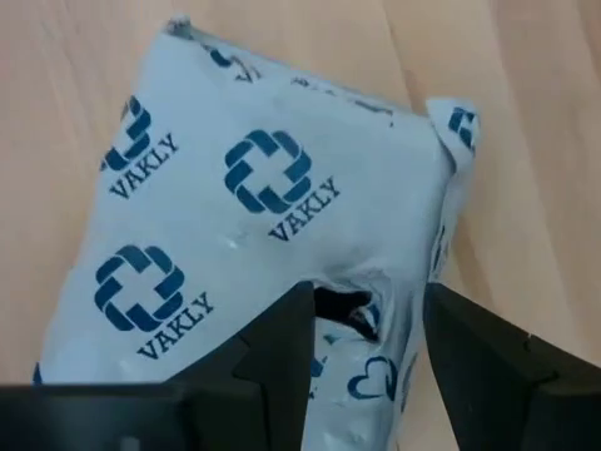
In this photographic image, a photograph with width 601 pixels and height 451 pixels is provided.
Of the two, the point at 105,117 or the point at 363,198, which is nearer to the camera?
the point at 363,198

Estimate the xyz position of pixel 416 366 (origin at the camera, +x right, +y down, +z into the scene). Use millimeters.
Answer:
(49, 60, 167)

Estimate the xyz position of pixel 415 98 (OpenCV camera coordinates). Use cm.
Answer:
(4.9, -5.4, 17.0)

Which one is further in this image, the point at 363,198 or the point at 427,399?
the point at 427,399

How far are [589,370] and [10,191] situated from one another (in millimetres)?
180

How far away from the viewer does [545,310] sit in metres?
0.17

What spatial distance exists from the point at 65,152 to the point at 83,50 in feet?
0.13

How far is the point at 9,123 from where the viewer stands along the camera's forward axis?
0.15 meters

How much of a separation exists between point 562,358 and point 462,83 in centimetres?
14.1

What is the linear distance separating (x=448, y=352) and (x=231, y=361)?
1.86 inches

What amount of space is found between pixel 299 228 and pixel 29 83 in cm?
11.6

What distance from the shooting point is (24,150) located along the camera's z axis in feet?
0.51

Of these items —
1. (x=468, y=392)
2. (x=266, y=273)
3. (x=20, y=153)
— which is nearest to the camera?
(x=468, y=392)

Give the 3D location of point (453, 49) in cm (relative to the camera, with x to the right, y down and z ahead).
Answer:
(6.7, -7.7, 17.2)

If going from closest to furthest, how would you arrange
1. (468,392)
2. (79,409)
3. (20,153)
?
1. (79,409)
2. (468,392)
3. (20,153)

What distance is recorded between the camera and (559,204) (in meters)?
0.18

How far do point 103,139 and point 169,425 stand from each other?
14.5 cm

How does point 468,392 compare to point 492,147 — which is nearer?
point 468,392

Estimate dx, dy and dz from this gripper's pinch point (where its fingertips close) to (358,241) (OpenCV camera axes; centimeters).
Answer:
(-0.1, -1.5, 1.5)

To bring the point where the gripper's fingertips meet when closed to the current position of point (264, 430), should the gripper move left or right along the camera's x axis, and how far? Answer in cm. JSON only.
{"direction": "left", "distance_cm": 2.4}

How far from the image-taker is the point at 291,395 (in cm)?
7.5

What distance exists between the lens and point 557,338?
0.17m

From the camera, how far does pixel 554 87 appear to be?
176mm

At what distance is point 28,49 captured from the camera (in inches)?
6.11

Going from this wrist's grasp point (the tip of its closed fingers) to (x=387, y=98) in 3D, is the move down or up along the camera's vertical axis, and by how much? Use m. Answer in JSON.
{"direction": "up", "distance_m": 0.073}

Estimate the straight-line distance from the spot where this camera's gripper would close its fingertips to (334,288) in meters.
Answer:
0.02

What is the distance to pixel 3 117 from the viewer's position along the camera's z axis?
0.505ft
